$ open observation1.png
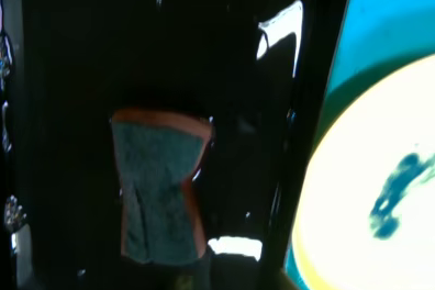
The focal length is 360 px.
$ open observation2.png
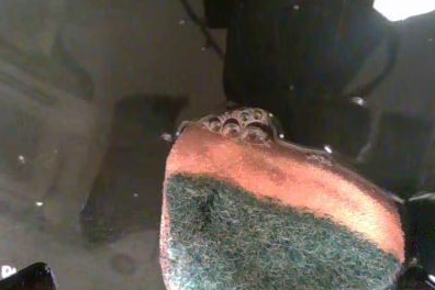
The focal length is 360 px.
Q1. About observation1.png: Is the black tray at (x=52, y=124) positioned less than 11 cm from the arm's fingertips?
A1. no

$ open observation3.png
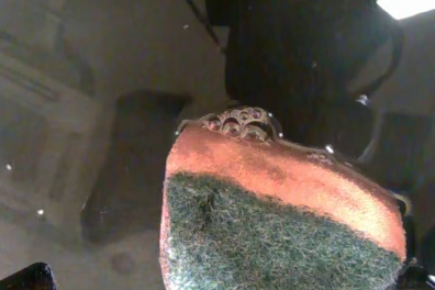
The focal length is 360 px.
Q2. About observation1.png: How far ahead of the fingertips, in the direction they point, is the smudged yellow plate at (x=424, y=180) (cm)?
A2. around 12.6 cm

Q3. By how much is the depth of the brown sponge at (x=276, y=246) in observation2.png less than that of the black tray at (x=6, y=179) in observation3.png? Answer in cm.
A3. 2.6 cm

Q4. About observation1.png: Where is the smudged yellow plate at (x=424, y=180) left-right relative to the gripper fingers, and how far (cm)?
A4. 12.5 cm to the right

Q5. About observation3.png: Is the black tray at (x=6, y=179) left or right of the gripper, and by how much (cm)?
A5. 6.4 cm to the left

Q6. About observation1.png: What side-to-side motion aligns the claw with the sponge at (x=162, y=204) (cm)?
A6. 3.8 cm to the left

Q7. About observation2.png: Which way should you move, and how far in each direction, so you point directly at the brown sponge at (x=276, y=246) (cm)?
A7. 1.2 cm to the right, 2.0 cm up

